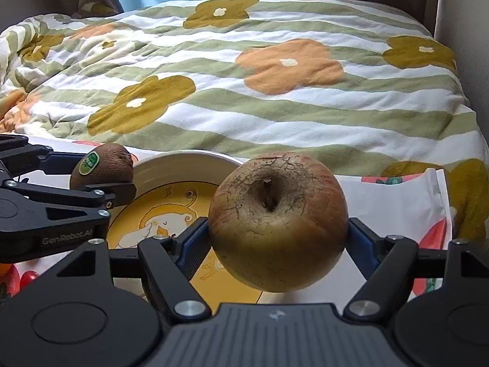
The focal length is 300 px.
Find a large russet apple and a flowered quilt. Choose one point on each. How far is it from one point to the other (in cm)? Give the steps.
Large russet apple: at (277, 215), depth ≈ 11.4 cm
Flowered quilt: at (350, 84), depth ≈ 70.1 cm
Gap in the image plane ≈ 26.5 cm
Depth gap = 70.1 - 11.4 = 58.7 cm
Total distance = √(gap in the image plane² + depth gap²) = √(26.5² + 58.7²) = 64.4 cm
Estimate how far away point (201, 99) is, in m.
0.672
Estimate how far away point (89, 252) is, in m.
0.077
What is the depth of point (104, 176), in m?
0.194
